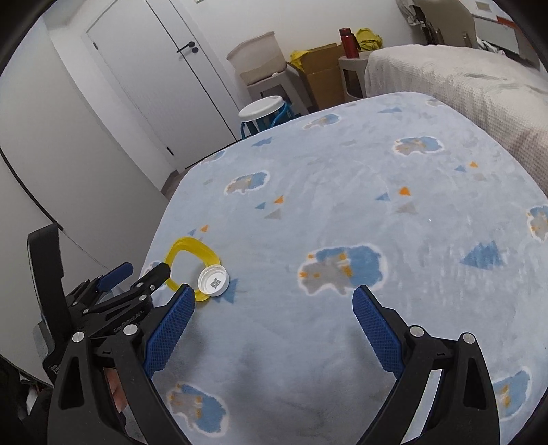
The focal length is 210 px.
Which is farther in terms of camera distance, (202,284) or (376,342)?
(202,284)

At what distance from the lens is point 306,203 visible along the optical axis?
0.898 ft

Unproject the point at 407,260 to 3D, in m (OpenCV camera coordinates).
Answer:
(0.126, 0.029, 0.169)

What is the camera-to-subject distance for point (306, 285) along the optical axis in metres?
0.20

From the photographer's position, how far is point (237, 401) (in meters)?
0.15

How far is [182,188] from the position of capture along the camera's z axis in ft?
1.63

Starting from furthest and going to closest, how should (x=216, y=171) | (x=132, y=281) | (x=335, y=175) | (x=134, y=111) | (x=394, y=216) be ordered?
(x=134, y=111) → (x=132, y=281) → (x=216, y=171) → (x=335, y=175) → (x=394, y=216)

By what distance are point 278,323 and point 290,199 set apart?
0.17 m

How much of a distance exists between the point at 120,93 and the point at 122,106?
137 mm

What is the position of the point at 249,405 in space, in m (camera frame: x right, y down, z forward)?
(-0.023, 0.162, 0.141)

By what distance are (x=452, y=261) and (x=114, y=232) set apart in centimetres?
97.4

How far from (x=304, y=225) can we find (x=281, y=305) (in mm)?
99

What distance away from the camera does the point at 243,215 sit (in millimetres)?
313

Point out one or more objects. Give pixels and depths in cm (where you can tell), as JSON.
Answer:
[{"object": "ring", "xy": [178, 255]}, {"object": "cap", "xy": [213, 280], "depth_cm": 24.5}]

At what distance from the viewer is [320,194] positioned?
0.27 m

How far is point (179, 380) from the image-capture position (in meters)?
0.18

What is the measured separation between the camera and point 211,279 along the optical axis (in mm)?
249
